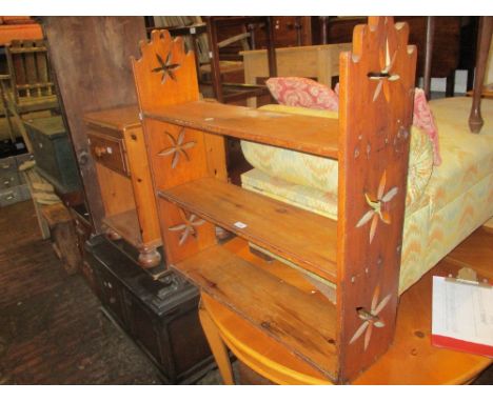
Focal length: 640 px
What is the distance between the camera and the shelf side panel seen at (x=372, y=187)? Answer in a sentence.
The distance between the lens and the shelf side panel seen at (x=372, y=187) is 4.8 feet.
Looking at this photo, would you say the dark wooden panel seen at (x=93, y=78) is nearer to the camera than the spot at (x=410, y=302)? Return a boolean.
False
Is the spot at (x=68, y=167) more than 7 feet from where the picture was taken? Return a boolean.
True
